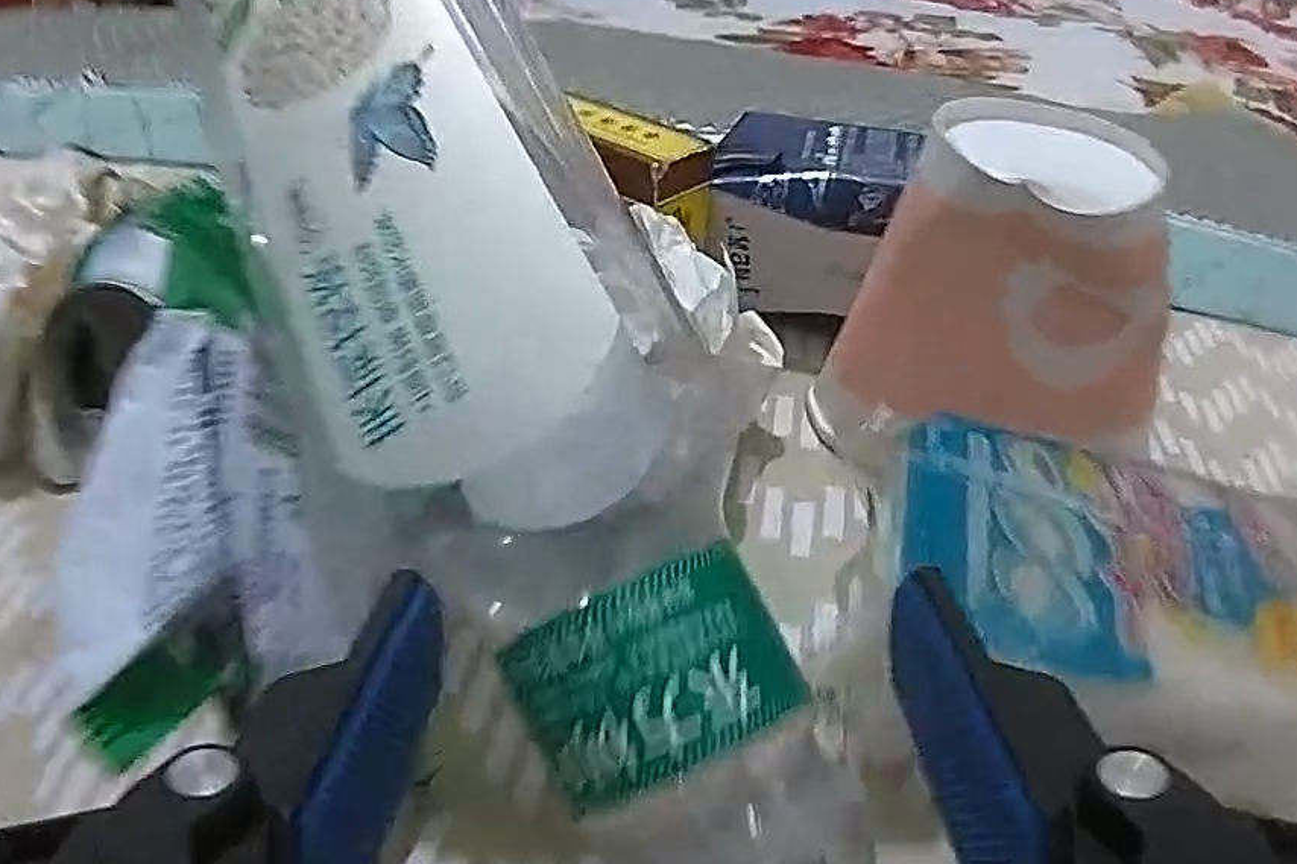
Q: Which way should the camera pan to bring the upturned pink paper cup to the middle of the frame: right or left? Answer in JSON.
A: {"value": "right"}
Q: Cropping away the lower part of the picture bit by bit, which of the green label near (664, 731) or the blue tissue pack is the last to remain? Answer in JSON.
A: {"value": "the blue tissue pack"}
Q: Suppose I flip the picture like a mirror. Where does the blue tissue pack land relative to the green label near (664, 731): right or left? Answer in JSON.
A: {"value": "left"}
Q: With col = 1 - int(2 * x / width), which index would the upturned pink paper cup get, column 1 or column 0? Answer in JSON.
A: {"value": "column 0"}
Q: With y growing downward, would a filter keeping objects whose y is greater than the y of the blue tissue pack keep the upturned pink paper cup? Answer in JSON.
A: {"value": "no"}
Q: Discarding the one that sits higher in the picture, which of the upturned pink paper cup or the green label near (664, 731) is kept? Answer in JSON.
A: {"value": "the green label"}
